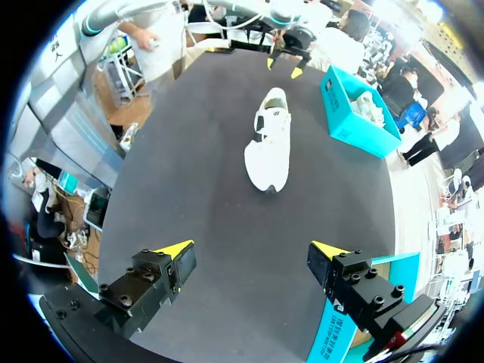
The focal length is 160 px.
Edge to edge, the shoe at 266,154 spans 9.7 cm.
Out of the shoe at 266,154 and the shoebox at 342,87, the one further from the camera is the shoebox.
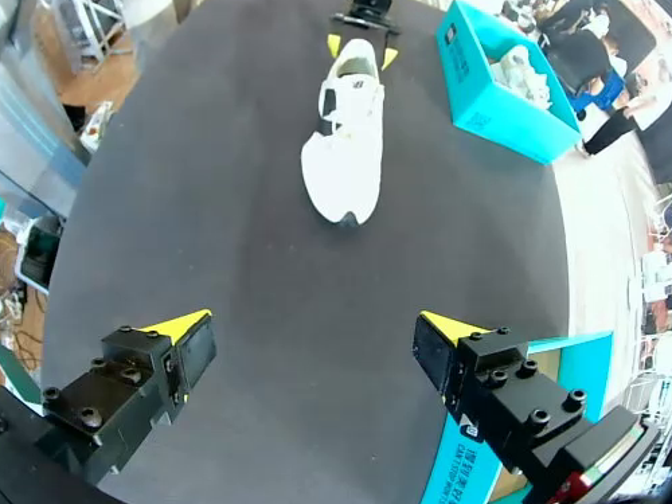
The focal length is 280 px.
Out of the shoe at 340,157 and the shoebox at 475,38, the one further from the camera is the shoebox.
